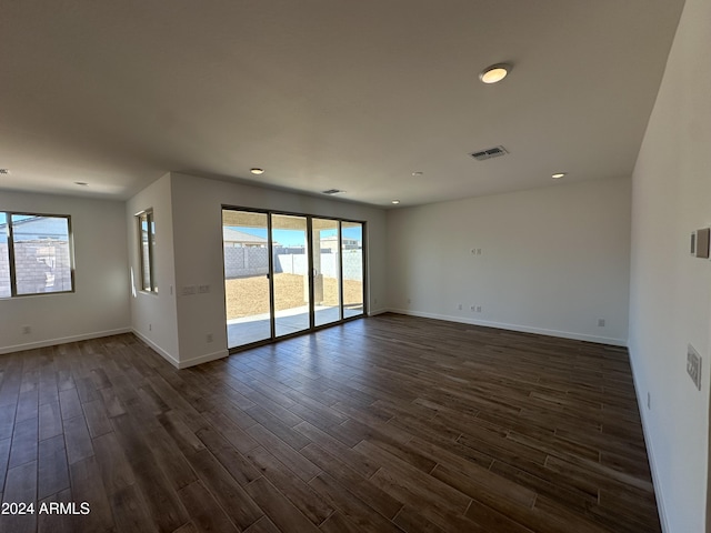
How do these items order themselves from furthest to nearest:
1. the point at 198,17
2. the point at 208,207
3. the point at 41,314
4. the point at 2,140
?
the point at 41,314 > the point at 208,207 > the point at 2,140 > the point at 198,17

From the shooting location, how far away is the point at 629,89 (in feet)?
6.46

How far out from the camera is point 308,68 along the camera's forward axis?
1.71 m

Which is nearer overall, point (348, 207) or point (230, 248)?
point (230, 248)

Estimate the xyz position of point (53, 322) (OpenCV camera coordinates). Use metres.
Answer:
(-5.29, 0.98, 4.97)

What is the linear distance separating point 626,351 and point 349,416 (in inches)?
168

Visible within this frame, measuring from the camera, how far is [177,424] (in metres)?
2.54

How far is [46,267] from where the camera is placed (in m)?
4.93

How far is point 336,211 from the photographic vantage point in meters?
5.95

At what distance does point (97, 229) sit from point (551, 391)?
762 centimetres

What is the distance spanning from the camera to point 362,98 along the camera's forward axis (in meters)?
2.04

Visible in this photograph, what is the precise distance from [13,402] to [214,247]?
2.59 meters

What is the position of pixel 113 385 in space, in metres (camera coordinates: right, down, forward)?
(-2.84, 1.41, 3.34)

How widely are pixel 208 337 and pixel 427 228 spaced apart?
15.9 ft

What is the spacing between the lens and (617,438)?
2230 millimetres

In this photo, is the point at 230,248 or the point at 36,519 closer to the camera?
the point at 36,519

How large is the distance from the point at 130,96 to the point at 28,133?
1.42 metres

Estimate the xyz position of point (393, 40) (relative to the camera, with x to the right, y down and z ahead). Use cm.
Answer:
(20, -120, 150)

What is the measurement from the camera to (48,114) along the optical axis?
2180 millimetres

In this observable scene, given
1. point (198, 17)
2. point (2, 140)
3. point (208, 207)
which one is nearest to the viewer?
point (198, 17)

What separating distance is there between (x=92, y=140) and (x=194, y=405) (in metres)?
2.73

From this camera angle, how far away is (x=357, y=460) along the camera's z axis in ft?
6.73
